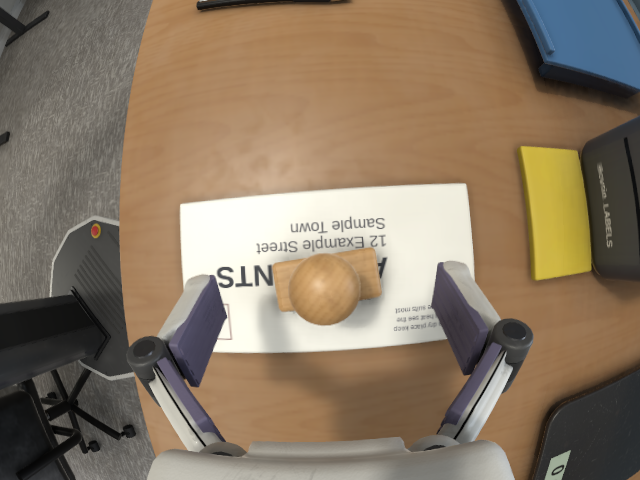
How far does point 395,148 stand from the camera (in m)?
0.201

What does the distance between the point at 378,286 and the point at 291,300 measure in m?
0.068

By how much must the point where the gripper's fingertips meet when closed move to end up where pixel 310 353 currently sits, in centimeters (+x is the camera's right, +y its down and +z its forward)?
(-0.9, 5.3, 6.2)

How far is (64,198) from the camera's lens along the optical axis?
112.5cm

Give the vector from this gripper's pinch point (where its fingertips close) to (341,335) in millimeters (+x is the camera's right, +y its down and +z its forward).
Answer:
(11, 39, 58)

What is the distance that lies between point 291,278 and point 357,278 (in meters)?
0.027

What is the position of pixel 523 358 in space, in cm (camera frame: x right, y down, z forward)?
(6.6, 3.8, 8.0)

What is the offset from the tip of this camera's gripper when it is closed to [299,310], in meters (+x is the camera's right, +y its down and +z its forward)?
(-0.011, 0.006, -0.010)

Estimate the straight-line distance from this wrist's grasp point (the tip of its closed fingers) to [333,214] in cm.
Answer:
7.3

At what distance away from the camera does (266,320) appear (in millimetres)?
195

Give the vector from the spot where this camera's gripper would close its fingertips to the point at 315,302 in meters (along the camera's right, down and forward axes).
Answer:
(-0.005, 0.002, -0.015)

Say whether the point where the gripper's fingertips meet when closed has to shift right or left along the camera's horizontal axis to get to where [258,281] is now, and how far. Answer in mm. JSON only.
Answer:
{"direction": "left", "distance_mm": 43}

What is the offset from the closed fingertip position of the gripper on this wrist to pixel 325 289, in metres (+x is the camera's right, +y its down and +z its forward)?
(-0.001, -0.004, -0.016)

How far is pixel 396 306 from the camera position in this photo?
192 millimetres

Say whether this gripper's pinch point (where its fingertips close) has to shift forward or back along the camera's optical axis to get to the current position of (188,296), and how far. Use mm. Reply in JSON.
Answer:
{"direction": "back", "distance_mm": 20}

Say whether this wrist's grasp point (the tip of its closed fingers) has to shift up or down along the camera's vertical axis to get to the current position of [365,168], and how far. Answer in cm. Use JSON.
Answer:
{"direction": "up", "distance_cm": 7.0}

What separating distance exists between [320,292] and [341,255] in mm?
63

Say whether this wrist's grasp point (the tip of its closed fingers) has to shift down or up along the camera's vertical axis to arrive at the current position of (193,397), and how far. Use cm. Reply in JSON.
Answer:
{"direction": "down", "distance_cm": 2.2}

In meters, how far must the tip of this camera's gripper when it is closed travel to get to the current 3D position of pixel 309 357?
0.084

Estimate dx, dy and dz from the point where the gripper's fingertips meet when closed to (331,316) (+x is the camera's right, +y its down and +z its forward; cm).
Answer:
(0.2, 0.8, -1.3)
